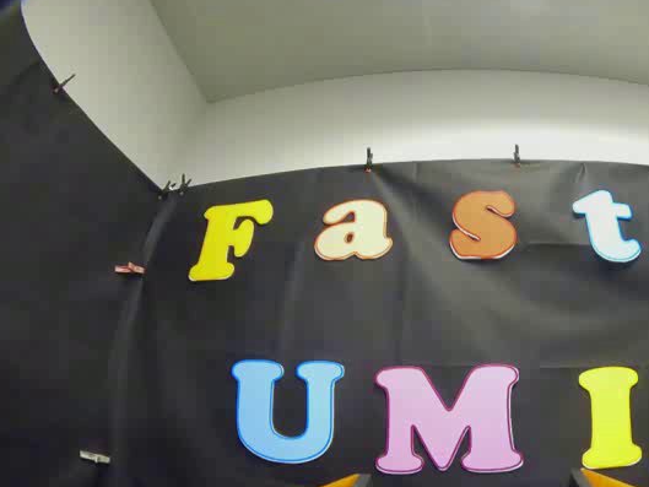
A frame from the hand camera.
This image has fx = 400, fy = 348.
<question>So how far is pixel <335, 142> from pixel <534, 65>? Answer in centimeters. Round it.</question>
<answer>124 centimeters.</answer>
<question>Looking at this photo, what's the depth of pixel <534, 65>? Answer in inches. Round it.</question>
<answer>74 inches.</answer>
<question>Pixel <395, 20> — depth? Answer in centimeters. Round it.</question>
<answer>184 centimeters.</answer>
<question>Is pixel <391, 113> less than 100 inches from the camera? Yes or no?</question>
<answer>Yes.</answer>
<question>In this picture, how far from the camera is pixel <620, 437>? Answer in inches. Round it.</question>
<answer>24 inches.</answer>
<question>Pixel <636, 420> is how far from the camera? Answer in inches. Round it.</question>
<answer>25 inches.</answer>
